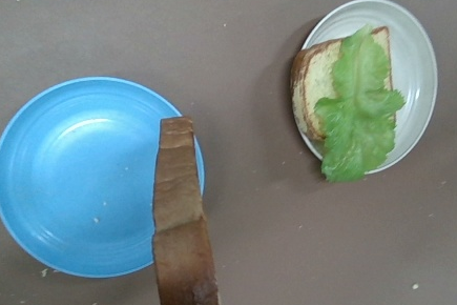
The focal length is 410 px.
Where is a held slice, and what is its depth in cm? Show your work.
Pixel: (184, 249)
Edges: (152, 243), (208, 234)
Apparent span = √((208 - 152)² + (243 - 234)²) = 57 px
Actual span ≈ 1.6 cm
Depth = focal length × actual span / apparent span = 410 × 1.6 / 57 = 11.5 cm
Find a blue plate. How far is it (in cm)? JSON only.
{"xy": [70, 176], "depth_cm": 40.2}
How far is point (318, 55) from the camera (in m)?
0.42
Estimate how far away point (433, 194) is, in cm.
56.6
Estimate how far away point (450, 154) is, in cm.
56.2
